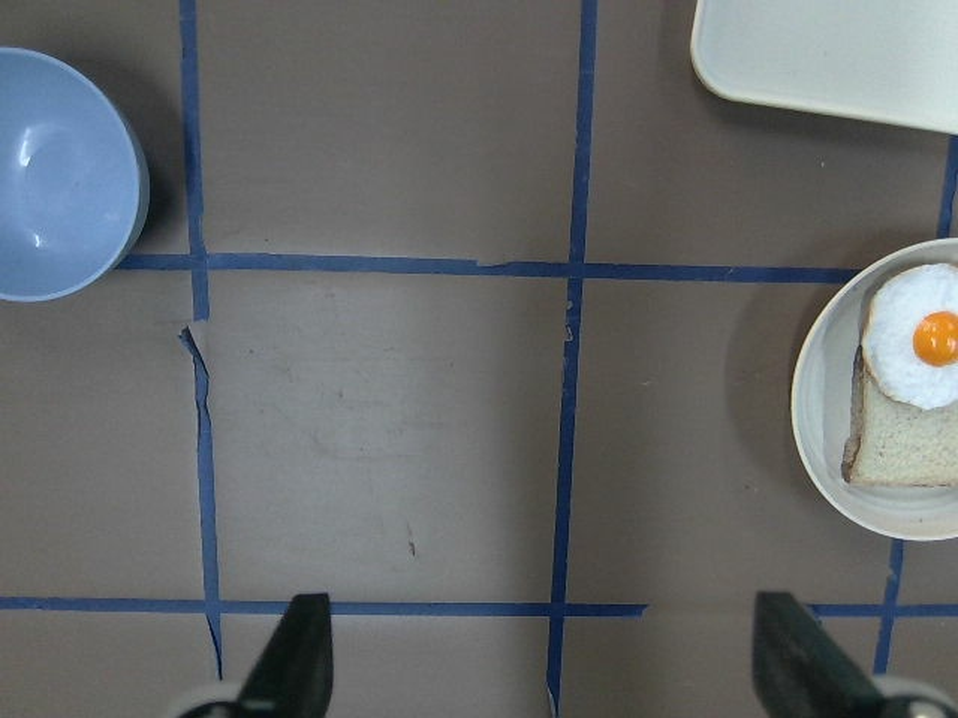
> Looking down the gripper's axis, how far ahead of the tips is the fried egg in cm? Digits only.
28.3
> In the wrist cam view, is the fried egg up or down from where the gripper points, and by how much in cm? Digits only. Count up as positive.
+4.1
> With respect to the gripper, is the fried egg located on the left or on the right?
right
